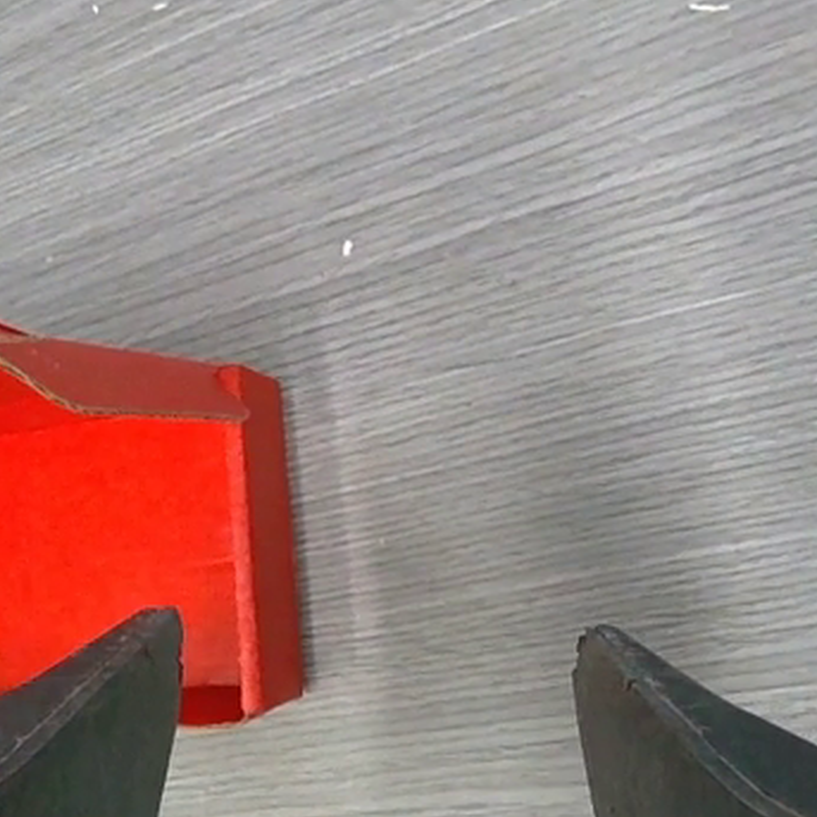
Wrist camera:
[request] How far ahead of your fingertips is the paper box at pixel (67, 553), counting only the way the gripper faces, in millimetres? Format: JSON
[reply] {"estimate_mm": 79}
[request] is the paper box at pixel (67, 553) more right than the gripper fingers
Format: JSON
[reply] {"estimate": false}
